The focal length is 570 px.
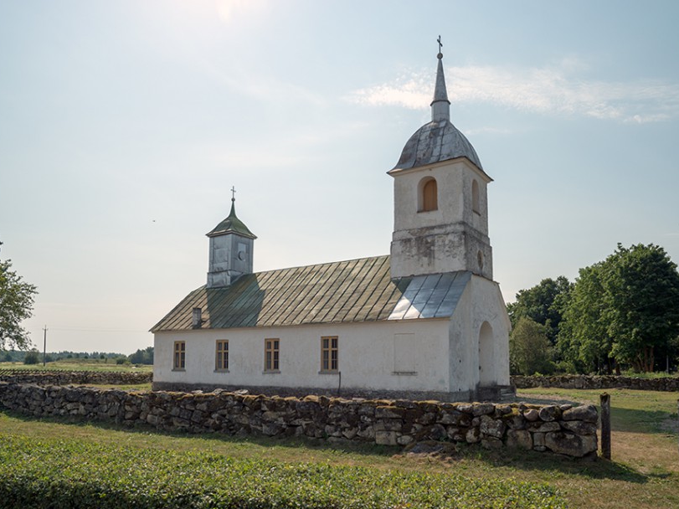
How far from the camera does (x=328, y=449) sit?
1214cm

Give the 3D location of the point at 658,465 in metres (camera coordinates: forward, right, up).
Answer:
(10.30, 5.83, -3.86)

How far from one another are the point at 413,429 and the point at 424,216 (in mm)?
12128

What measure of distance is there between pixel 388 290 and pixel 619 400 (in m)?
11.0

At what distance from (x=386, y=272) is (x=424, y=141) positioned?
226 inches

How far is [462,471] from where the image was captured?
990 cm

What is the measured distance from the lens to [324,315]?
73.8 ft

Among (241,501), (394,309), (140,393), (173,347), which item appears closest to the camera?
(241,501)

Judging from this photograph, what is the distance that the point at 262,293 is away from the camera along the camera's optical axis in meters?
27.4

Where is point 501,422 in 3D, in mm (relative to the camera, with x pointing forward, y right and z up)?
(11135, 3188, -3312)

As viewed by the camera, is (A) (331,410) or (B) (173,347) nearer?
(A) (331,410)

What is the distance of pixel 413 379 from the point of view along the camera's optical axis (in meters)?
19.7

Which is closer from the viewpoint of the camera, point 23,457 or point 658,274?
point 23,457

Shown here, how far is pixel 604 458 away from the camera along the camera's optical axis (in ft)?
34.4

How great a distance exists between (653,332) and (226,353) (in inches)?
1242

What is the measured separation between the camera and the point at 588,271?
51849 mm

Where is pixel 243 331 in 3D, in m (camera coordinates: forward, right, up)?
(24.95, -4.24, -3.38)

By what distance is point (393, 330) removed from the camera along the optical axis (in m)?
20.4

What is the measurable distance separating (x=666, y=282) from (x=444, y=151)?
2744 centimetres

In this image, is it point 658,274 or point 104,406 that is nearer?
point 104,406

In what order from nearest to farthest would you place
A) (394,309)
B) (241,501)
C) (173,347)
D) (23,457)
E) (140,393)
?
(241,501) → (23,457) → (140,393) → (394,309) → (173,347)

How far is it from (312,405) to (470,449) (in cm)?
387

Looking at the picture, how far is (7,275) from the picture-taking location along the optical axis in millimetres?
42197
